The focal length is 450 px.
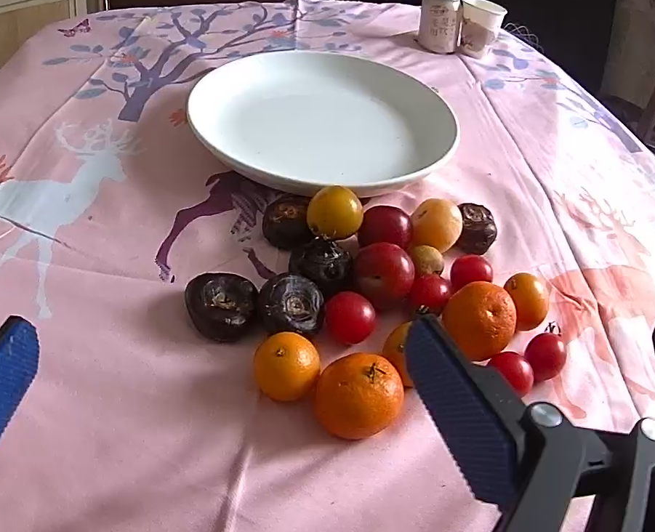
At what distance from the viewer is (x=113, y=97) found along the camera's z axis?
437mm

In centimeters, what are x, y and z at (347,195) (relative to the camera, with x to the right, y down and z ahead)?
(1.4, -4.6, 29.3)

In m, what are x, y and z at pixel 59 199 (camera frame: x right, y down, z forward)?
(-0.219, -0.051, 0.317)

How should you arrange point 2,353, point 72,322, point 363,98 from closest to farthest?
point 2,353
point 72,322
point 363,98

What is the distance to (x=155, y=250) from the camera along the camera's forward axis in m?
0.299

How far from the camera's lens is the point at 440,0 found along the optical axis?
568 mm

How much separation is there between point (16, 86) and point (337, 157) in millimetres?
419

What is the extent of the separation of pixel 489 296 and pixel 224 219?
196 millimetres

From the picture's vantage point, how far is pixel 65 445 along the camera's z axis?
0.630 ft

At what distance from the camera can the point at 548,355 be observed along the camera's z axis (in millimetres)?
251

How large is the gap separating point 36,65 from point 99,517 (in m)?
0.585

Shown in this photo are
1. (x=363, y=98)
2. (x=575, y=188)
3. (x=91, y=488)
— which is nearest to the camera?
(x=91, y=488)

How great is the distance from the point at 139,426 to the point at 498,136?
440 millimetres

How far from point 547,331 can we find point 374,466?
15.6cm

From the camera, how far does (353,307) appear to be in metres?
0.259

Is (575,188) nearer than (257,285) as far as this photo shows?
No

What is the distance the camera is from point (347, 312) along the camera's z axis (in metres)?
0.258

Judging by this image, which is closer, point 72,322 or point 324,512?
point 324,512

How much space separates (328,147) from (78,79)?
340 mm

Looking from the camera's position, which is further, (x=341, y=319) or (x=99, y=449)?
(x=341, y=319)

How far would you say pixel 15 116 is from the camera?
15.07 inches

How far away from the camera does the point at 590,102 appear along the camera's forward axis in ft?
1.766

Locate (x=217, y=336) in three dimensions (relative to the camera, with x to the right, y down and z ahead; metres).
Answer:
(-0.062, 0.041, 0.251)
